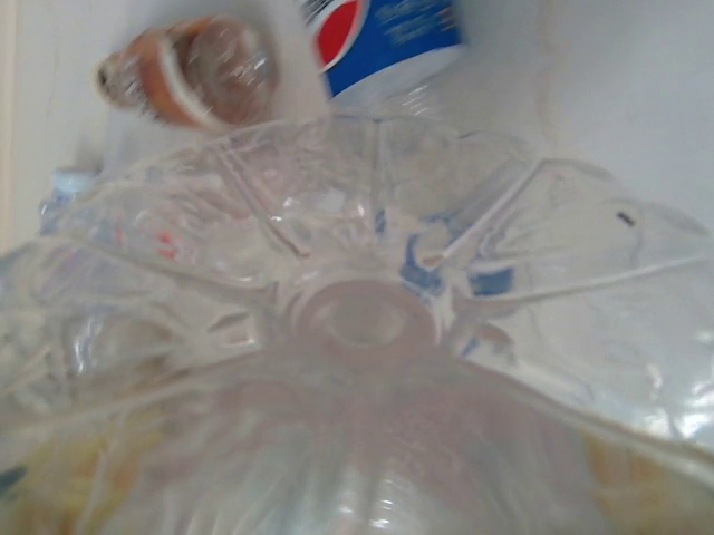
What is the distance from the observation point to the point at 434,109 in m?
0.22

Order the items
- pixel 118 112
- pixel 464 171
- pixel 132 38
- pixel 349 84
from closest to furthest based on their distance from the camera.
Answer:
pixel 349 84
pixel 464 171
pixel 132 38
pixel 118 112

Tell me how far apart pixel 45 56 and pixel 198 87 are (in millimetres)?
291

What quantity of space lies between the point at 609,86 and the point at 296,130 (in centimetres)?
14.6

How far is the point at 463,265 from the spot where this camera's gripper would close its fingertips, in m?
0.12

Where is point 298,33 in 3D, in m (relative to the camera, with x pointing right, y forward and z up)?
(-0.032, 0.249, 0.133)

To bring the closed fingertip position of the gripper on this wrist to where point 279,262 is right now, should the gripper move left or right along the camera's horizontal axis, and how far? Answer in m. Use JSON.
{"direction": "left", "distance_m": 0.040}

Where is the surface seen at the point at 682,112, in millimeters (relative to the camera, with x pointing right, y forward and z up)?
(125, 166, 59)

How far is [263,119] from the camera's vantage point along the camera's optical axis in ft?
0.87

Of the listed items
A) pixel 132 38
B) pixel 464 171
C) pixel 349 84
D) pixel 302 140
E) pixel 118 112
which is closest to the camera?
pixel 349 84

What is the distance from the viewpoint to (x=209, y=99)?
22.8 cm

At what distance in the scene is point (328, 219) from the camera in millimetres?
223

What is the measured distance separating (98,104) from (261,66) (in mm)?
210

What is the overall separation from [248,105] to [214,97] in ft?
0.07

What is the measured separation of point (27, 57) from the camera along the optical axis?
0.42 metres

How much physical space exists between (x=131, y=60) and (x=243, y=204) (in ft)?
0.38

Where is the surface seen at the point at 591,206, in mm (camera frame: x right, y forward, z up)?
(101, 185, 26)

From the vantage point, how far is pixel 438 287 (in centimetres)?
20.8

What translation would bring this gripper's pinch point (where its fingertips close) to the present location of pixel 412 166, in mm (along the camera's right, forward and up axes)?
(27, 121, 83)

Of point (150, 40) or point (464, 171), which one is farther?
point (150, 40)

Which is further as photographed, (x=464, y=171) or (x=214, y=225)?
(x=214, y=225)

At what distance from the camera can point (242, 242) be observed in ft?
0.76

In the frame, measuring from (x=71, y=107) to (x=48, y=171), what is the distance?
9.7 centimetres

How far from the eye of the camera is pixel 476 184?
20.3cm

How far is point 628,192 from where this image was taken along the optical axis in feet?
0.59

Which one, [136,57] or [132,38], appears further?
[132,38]
